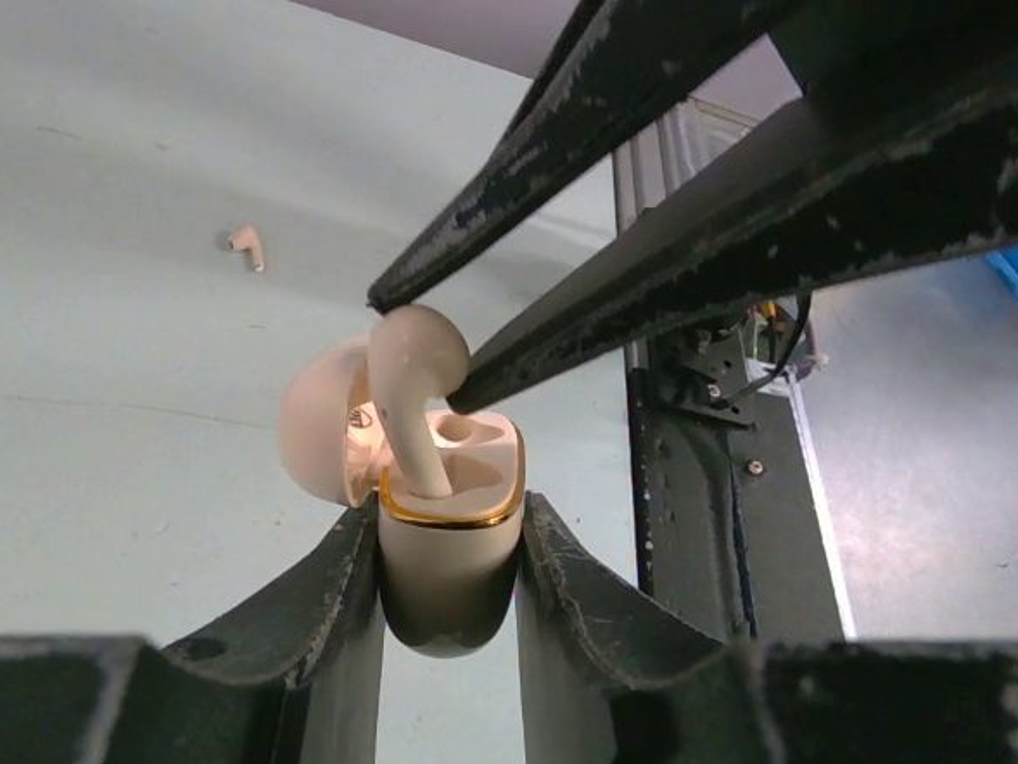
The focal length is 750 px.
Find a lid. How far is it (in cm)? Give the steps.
Location: (329, 432)
Edge pixels: (316, 356), (343, 505)
Span in the image = sqrt((343 - 316)^2 + (505 - 356)^2) = 151 px
True span: about 2.3 cm
Distance from the camera = focal length * true span / span in the image = 750 * 2.3 / 151 = 11.4 cm
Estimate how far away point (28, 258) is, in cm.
40.8
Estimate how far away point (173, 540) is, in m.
0.343
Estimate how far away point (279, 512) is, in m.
0.366
